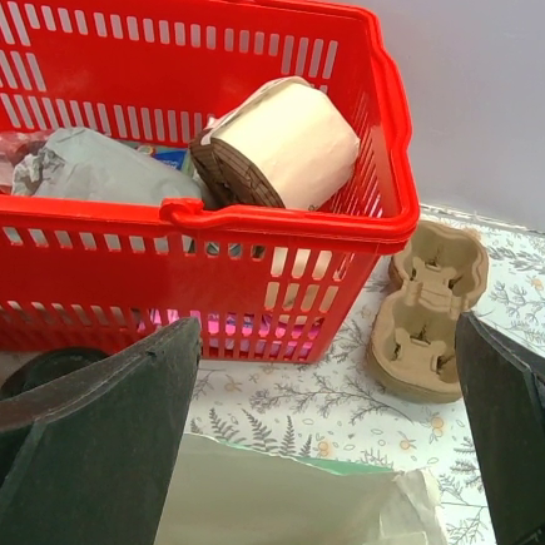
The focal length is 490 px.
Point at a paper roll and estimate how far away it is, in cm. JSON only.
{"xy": [282, 150], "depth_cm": 40.9}
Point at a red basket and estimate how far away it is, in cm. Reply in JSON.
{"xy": [39, 46], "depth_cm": 50.1}
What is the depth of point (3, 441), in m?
0.062
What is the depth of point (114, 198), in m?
0.389
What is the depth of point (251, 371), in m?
0.491
